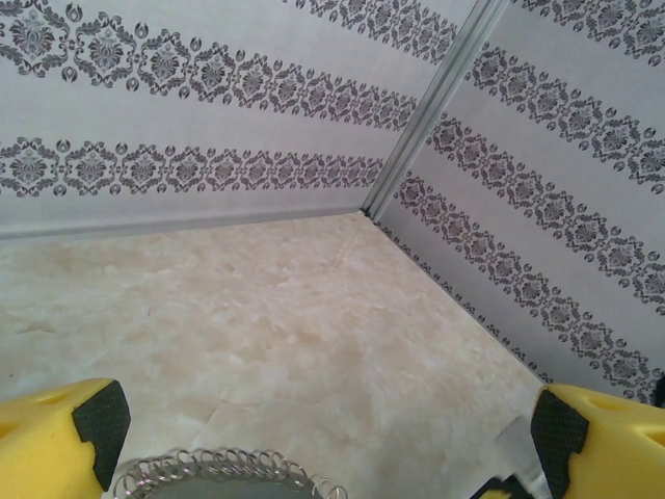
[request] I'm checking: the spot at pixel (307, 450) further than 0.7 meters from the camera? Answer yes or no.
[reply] no
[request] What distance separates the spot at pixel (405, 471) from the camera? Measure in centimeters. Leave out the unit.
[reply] 41
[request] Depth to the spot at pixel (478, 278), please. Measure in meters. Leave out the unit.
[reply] 0.78
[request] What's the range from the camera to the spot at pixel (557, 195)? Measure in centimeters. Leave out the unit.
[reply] 67
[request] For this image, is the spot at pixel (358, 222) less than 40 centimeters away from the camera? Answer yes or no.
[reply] no
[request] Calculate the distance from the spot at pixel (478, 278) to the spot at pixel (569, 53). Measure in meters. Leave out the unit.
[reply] 0.40
